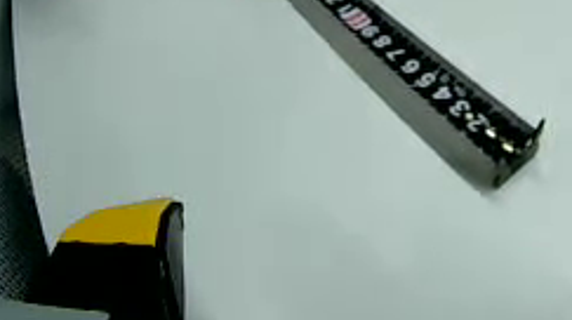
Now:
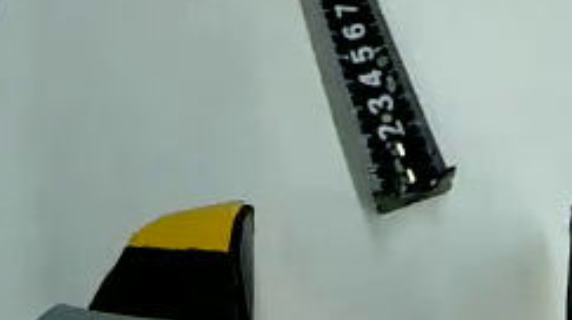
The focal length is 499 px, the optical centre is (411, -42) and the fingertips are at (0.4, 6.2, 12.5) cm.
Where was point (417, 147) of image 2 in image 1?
[504, 125]
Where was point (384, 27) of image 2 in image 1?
[434, 54]
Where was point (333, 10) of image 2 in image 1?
[386, 57]
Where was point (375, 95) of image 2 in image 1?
[451, 103]
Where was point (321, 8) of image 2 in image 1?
[376, 58]
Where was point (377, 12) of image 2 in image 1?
[423, 46]
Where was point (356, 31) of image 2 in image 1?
[412, 66]
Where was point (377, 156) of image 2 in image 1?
[481, 144]
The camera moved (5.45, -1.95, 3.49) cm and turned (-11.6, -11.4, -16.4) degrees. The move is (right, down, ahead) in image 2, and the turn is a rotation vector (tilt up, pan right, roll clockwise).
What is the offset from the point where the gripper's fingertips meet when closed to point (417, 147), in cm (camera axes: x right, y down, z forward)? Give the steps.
Same point in image 1: (504, 125)
Lens distortion: small
With the camera's turn undone = (504, 125) rotated by (11.6, 11.4, 16.4) degrees = (565, 58)
Shift in x = 565 - 417 = 148 px
Pixels from centre = 565 - 411 = 154 px
Depth = (focal length · move right - pixels from centre · move ahead) / shift = (499 · 5.45 - 154 · 3.49) / 148 = (2719.55 - 537.46) / 148 = 2182.09 / 148 = 14.7 cm
Right of the camera ≈ 0.2 cm
Down from the camera ≈ 5.9 cm
From the fingertips = (right, down, depth) - fingertips = (0.2, 5.9, 14.7) - (0.4, 6.2, 12.5) = (-0.2, -0.3, 2.2) cm
Between the fingers? no
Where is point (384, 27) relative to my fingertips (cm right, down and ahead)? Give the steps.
Same point in image 1: (434, 54)
Lens distortion: small
With the camera's turn undone = (434, 54) rotated by (11.6, 11.4, 16.4) degrees = (519, -29)
Shift in x = 519 - 384 = 135 px
Pixels from centre = 519 - 411 = 108 px
Depth = (focal length · move right - pixels from centre · move ahead) / shift = (499 · 5.45 - 108 · 3.49) / 135 = (2719.55 - 376.92) / 135 = 2342.63 / 135 = 17.4 cm
Right of the camera = (x - centre x) · depth / focal length = (384 - 411) · 17.4 / 499 = -0.9 cm
Down from the camera = (y - centre y) · depth / focal length = (27 - (-42)) · 17.4 / 499 = 2.4 cm
From the fingertips = (right, down, depth) - fingertips = (-0.9, 2.4, 17.4) - (0.4, 6.2, 12.5) = (-1.3, -3.8, 4.9) cm
Between the fingers? no
